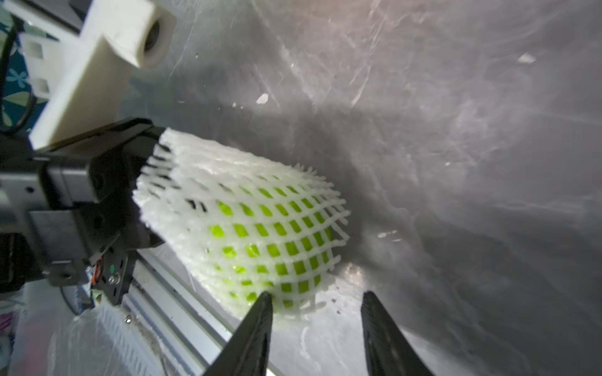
In the wrist camera frame, the gripper points at the custard apple @ column 242, row 230 by going up.
The left-right offset of the custard apple @ column 242, row 230 with respect to the end effector is 3.1 centimeters to the left.
Along where the gripper points, the separation between its tips and the custard apple @ column 242, row 230 is 1.2 centimeters.
